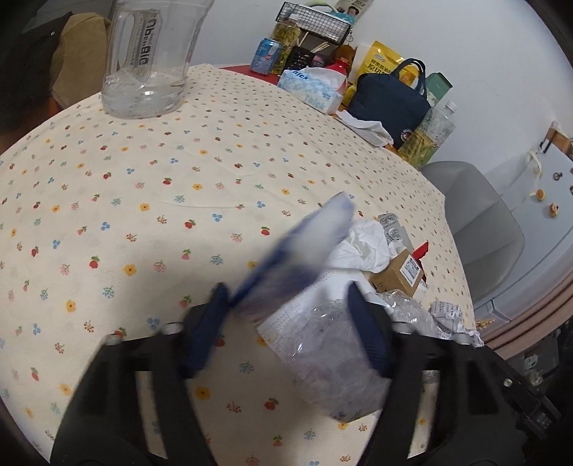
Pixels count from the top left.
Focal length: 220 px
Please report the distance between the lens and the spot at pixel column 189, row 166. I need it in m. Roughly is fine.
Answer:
0.18 meters
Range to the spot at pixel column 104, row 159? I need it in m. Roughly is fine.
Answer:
0.14 meters
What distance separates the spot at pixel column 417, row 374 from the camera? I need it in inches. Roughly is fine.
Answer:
2 inches
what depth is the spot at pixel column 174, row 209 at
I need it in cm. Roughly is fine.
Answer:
14 centimeters
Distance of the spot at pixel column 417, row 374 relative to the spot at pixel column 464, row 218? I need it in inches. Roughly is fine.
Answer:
29 inches
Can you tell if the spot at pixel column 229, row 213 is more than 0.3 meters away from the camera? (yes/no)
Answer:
no
